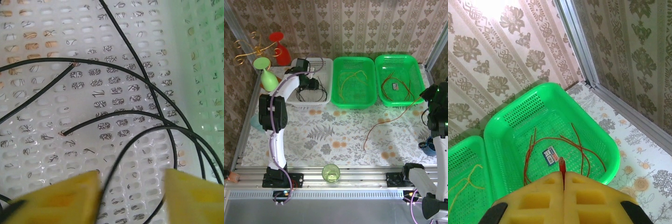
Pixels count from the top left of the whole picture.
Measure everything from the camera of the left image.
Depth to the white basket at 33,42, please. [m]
0.150
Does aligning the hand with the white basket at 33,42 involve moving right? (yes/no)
no
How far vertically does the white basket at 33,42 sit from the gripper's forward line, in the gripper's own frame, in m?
up 0.059
